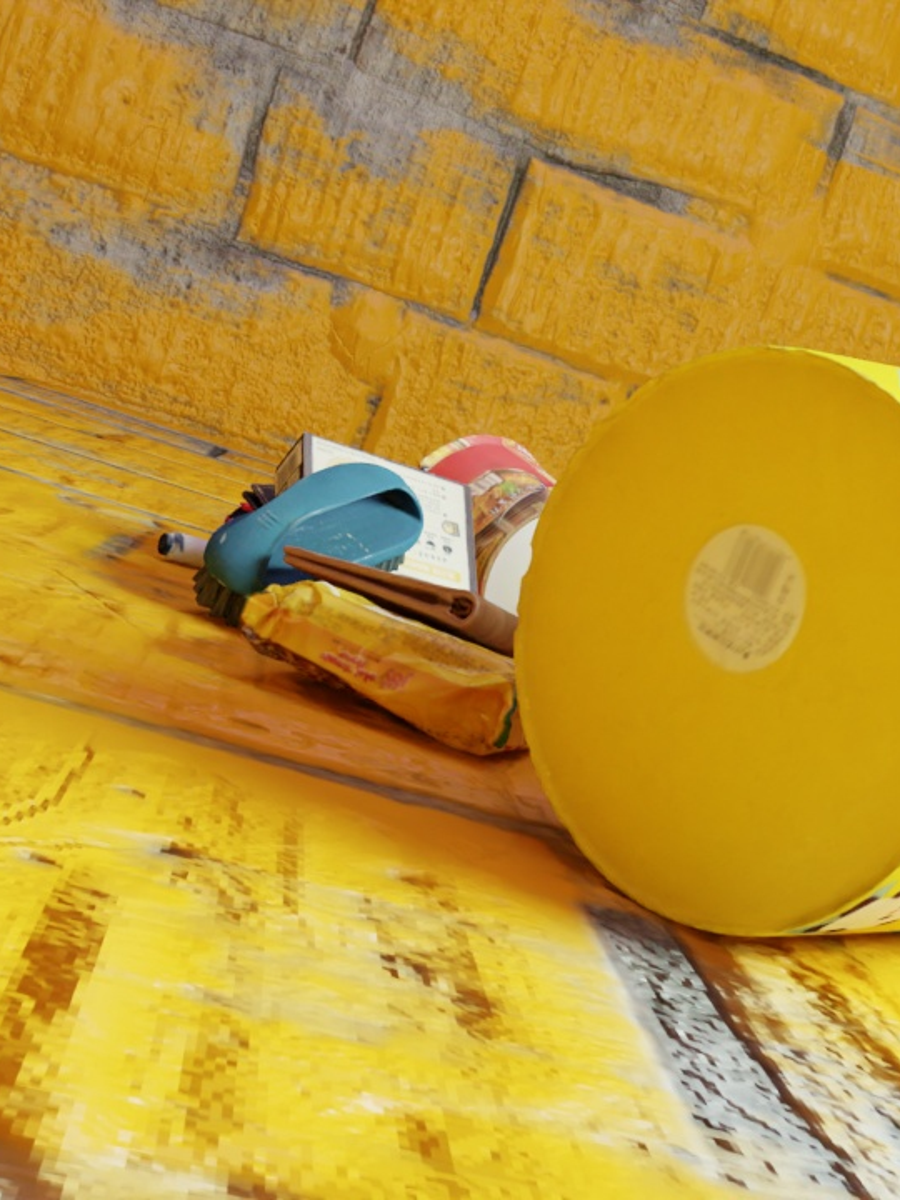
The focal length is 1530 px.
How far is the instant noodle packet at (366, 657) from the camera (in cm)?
66.6
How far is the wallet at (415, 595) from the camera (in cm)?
74.4
